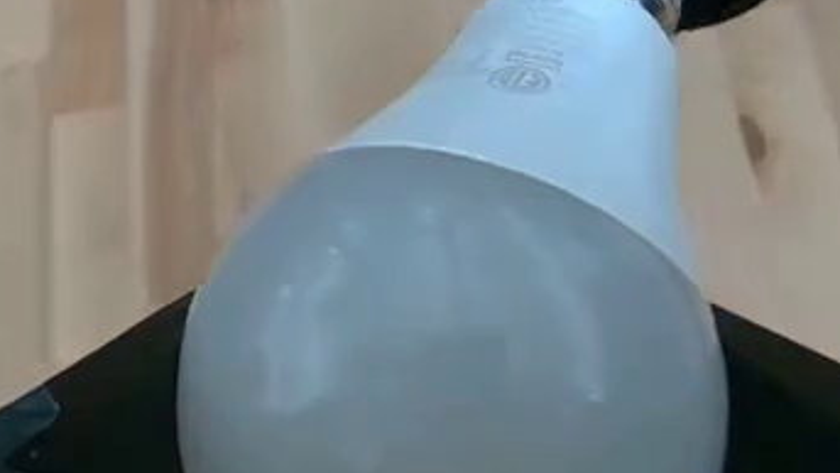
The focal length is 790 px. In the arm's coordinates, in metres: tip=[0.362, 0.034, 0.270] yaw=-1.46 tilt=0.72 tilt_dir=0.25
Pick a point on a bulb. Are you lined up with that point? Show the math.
Bulb: at (451, 385)
Spot straight below the gripper: (447, 313)
Error right in the image ≈ 0.002 m
Error up in the image ≈ -0.013 m
Image right, in the arm's axes = (cos(yaw), sin(yaw)) = (cos(-1.46), sin(-1.46)) = (0.111, -0.994)
Image up, in the arm's axes = (-sin(yaw), cos(yaw)) = (0.994, 0.111)
Move = error right · image right + error up · image up = 0.002 · (0.111, -0.994) + (-0.013) · (0.994, 0.111) = (-0.013, -0.003) m
Target = tip + move = (0.362, 0.034) + (-0.013, -0.003) = (0.349, 0.031) m
Distance to move = √((-0.013)² + (-0.003)²) = 0.013 m
Lined up (within 0.02 m)? 0.013 < 0.02, so yes
